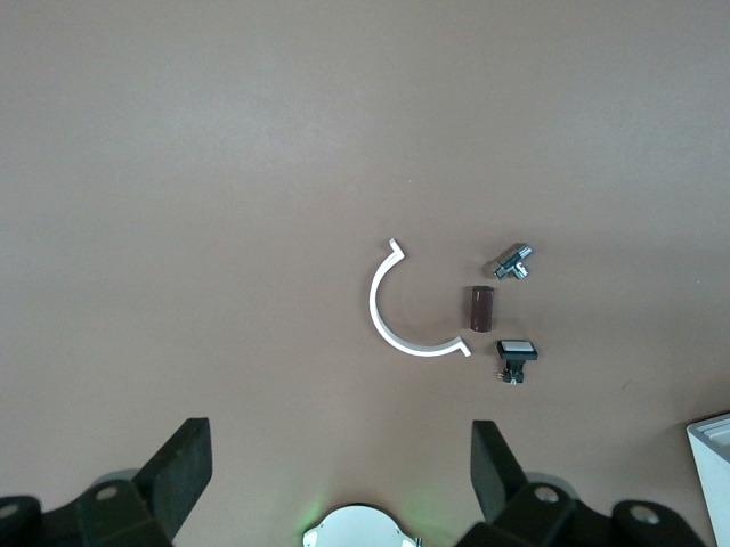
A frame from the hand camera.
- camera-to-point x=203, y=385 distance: 70cm
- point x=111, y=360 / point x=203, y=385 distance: 15cm
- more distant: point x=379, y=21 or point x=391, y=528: point x=391, y=528
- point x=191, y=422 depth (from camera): 15cm
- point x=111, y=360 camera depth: 70cm
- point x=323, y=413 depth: 69cm
